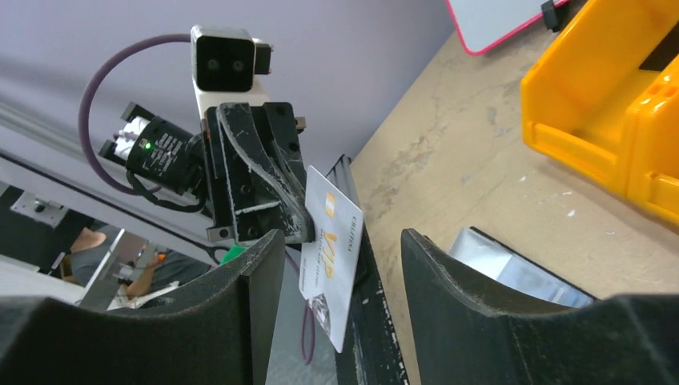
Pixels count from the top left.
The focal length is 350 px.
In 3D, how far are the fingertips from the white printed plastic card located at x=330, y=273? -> 1.3 inches.
